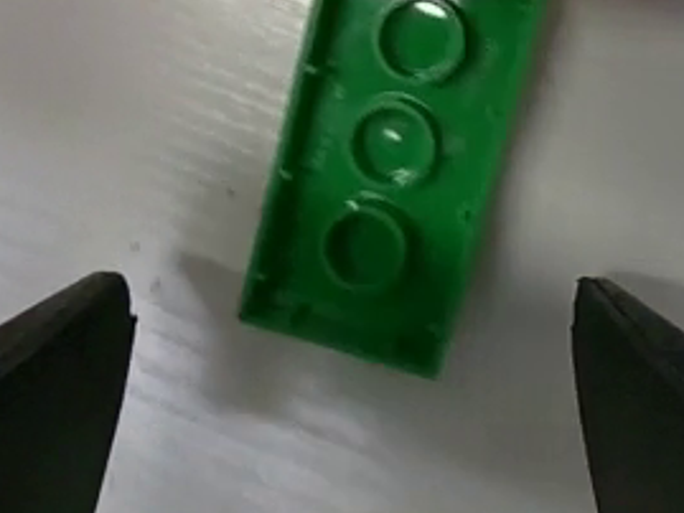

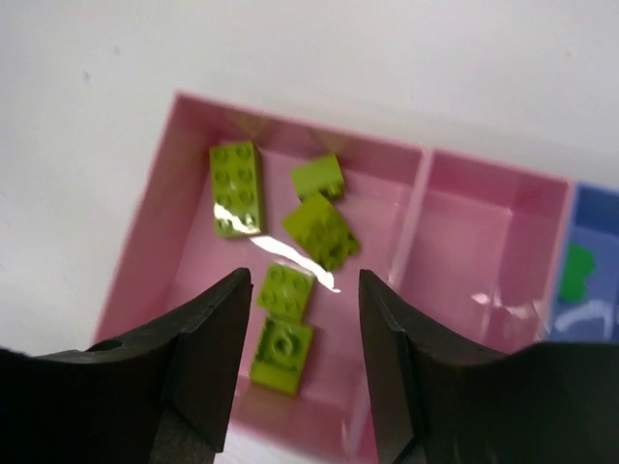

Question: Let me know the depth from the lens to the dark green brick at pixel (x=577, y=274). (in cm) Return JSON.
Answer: {"result_cm": 21.6}

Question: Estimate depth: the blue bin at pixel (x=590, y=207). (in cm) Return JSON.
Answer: {"result_cm": 21.1}

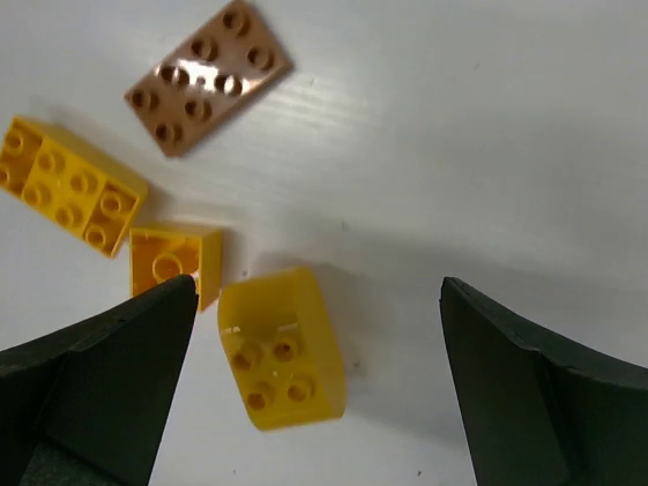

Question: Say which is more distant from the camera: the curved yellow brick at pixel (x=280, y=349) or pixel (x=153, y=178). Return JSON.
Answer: {"result": "pixel (x=153, y=178)"}

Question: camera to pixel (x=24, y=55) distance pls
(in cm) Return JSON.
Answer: {"result_cm": 19.6}

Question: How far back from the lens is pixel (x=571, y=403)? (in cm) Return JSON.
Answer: {"result_cm": 6.7}

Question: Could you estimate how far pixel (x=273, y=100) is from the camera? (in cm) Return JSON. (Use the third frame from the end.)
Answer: {"result_cm": 15.7}

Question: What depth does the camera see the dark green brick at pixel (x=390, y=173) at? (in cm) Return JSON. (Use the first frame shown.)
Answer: {"result_cm": 14.9}

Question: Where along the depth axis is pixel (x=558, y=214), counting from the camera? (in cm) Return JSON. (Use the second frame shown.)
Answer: {"result_cm": 19.3}

